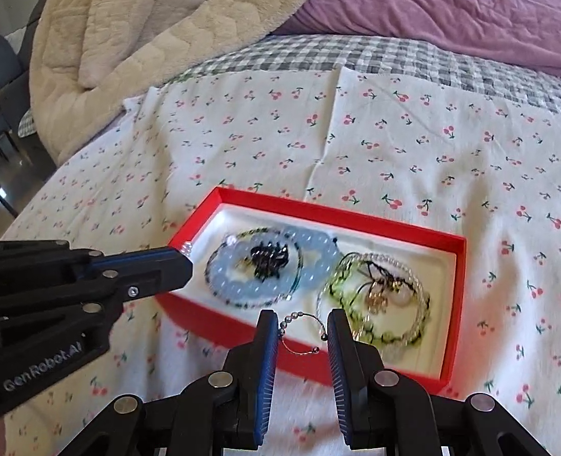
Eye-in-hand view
Depth ordering question: the point at column 259, row 191 in front of the point at column 487, row 16 relative to the camera? Answer in JSON.
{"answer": true}

is the point at column 258, row 354 behind the point at column 282, row 218 depth-wise
Answer in JSON.
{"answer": false}

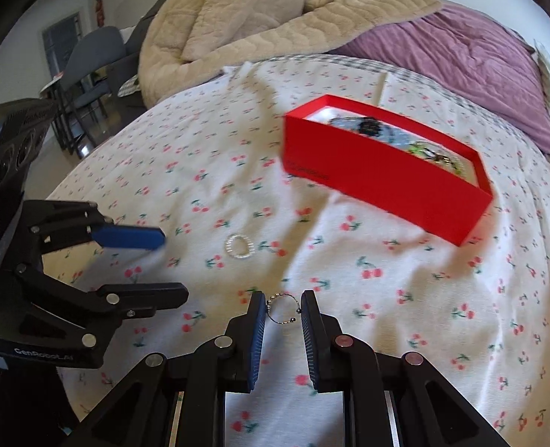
Depth ordering question: the point at column 355, row 354 in front of the point at column 128, row 94 relative to the camera? Answer in JSON.
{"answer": true}

is the point at column 154, row 217 behind the point at column 350, row 142 depth-wise
Answer in JSON.
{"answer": true}

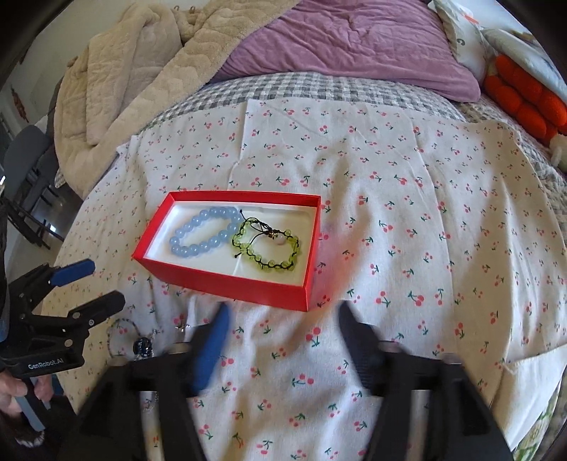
Depth ordering question: the point at column 179, row 300 in front of the point at column 408, row 112 relative to the camera? Answer in JSON.
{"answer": true}

is the point at column 268, row 409 behind the point at column 322, row 118 depth-wise
Answer in JSON.
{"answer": false}

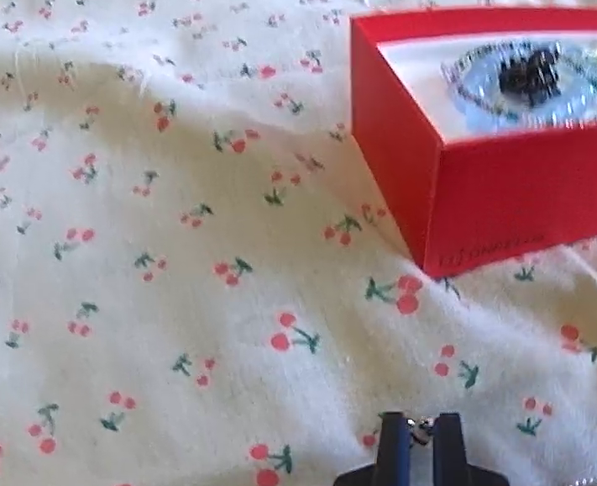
is the point at column 515, row 139 behind the point at column 323, row 269 depth-wise
Answer in JSON.
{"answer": false}

